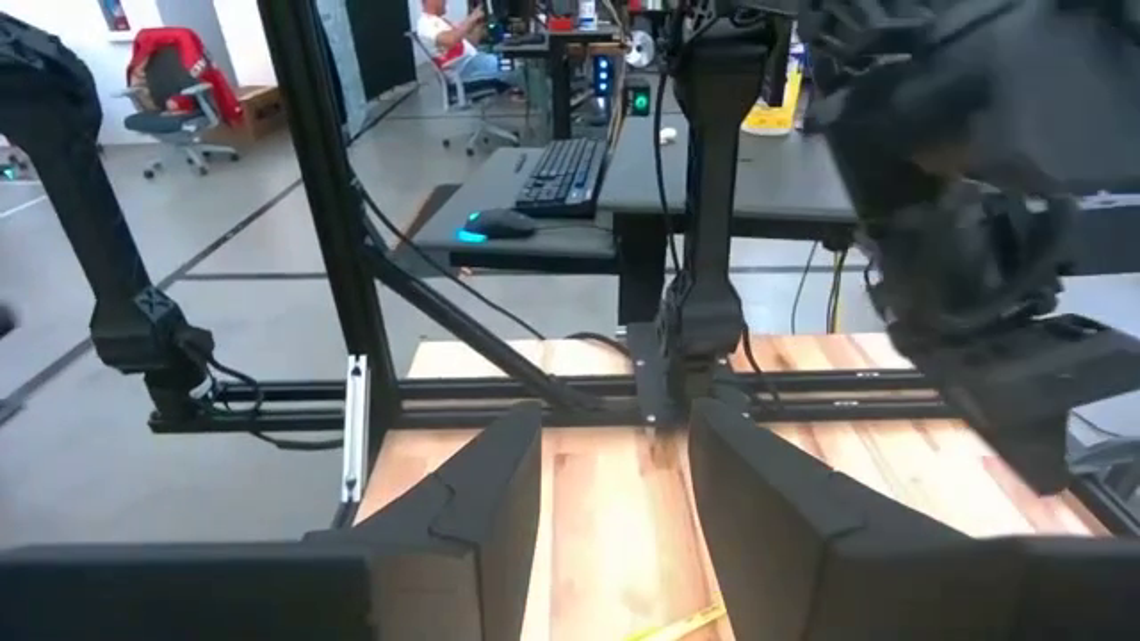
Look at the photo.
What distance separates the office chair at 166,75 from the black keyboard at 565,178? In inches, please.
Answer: 184.1 inches
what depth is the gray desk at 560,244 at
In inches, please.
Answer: 37.9 inches
